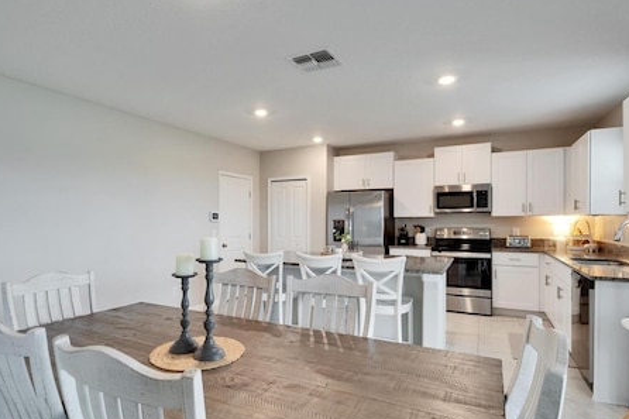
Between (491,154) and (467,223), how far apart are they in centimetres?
103

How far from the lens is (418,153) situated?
237 inches

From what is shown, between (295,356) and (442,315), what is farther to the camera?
(442,315)

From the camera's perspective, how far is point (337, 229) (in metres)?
5.87

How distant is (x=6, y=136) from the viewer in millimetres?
2971

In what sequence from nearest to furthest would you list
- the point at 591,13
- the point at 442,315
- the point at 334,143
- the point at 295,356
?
the point at 295,356 < the point at 591,13 < the point at 442,315 < the point at 334,143

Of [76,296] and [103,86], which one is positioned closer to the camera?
[76,296]

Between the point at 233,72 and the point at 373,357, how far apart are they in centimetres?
246

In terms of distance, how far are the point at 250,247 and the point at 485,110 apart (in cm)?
384

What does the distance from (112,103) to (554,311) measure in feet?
16.3

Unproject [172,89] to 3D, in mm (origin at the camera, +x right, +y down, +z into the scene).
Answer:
(-1300, -1085, 3390)

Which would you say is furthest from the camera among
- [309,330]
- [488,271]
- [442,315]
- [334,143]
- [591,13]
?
[334,143]

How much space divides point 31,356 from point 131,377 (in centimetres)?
44

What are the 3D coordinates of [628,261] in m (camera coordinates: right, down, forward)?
(2.92, 0.50, 3.81)

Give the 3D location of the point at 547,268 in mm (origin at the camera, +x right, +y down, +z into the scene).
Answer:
(2653, 689, 4588)

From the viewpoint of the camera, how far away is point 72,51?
2.59 m

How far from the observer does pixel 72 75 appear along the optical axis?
300 cm

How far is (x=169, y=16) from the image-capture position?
2.20 metres

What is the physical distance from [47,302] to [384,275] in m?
2.16

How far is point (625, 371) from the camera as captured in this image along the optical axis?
269cm

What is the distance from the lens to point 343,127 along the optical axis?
496cm

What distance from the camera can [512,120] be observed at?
15.6ft

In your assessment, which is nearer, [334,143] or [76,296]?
[76,296]
